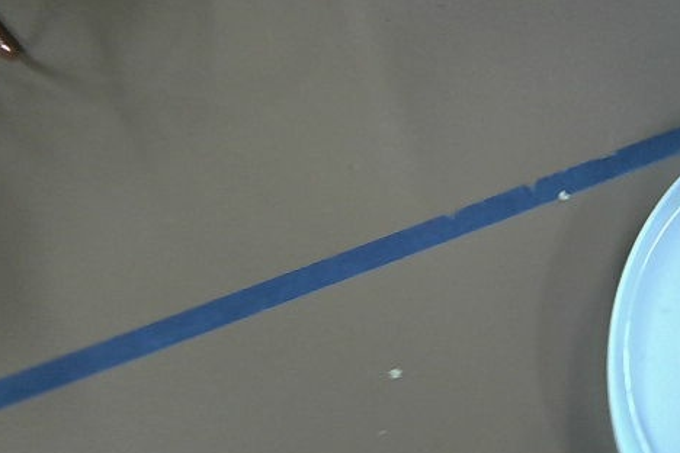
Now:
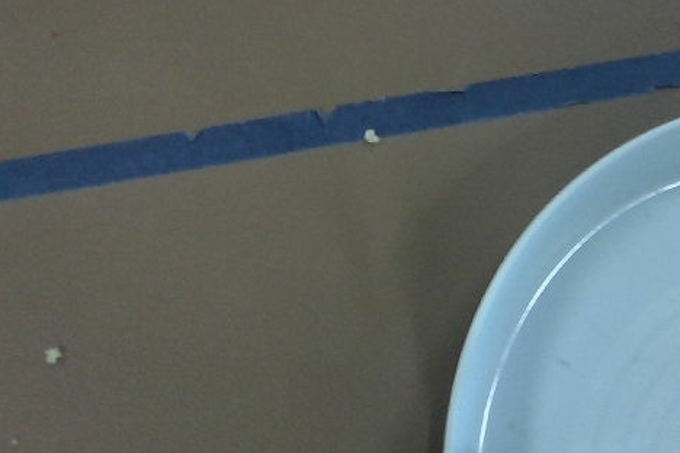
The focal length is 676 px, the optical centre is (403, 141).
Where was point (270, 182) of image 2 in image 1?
[506, 236]
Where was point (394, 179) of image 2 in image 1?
[582, 220]
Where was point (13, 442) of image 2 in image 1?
[384, 431]
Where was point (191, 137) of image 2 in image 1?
[451, 217]
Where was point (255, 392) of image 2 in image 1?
[525, 370]
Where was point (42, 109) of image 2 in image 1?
[354, 217]
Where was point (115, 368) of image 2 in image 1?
[437, 372]
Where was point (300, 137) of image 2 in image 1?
[518, 204]
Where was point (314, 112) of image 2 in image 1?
[525, 186]
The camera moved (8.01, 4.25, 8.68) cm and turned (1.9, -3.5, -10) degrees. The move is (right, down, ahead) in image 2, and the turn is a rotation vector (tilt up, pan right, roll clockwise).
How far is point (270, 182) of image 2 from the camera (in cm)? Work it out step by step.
Same point in image 1: (506, 236)
Lens distortion: small
With the camera's turn undone = (506, 236) rotated by (-1.9, 3.5, 10) degrees = (529, 280)
Parallax in x = 529 − 270 = 259 px
Pixels from centre = 529 − 403 = 126 px
Depth = (focal length × move right − pixels from centre × move ahead) ÷ parallax = (676 × 8.01 − 126 × 8.68) ÷ 259 = (5414.76 − 1093.68) ÷ 259 = 4321.08 ÷ 259 = 16.7 cm
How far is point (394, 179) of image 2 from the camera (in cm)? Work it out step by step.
Same point in image 1: (582, 220)
Lens distortion: small
With the camera's turn undone = (582, 220) rotated by (-1.9, 3.5, 10) degrees = (609, 279)
Parallax in x = 609 − 394 = 215 px
Pixels from centre = 609 − 403 = 206 px
Depth = (focal length × move right − pixels from centre × move ahead) ÷ parallax = (676 × 8.01 − 206 × 8.68) ÷ 215 = (5414.76 − 1788.08) ÷ 215 = 3626.68 ÷ 215 = 16.9 cm
